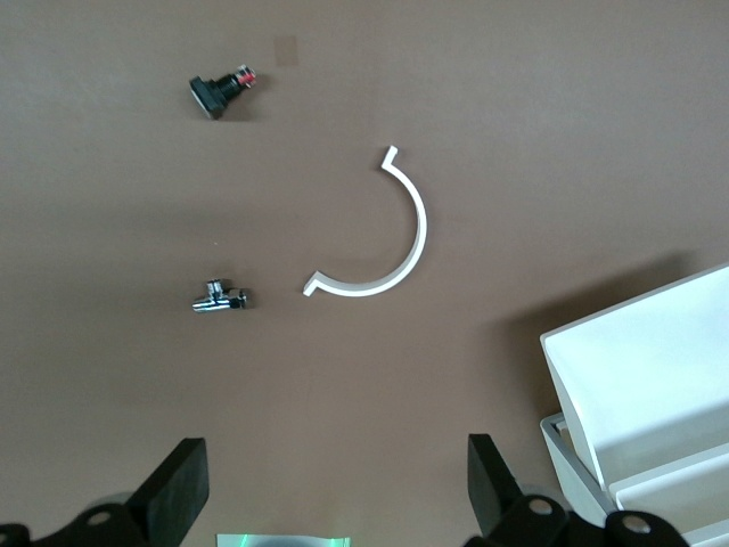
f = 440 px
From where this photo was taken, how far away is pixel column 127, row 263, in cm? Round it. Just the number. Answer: 51
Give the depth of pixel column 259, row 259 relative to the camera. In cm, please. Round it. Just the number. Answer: 52
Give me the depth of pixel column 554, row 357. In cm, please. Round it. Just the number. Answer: 47
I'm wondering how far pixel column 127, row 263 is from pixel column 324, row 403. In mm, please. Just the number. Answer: 294
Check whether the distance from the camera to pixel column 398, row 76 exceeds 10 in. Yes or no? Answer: yes
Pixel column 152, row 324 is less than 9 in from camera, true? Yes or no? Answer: no
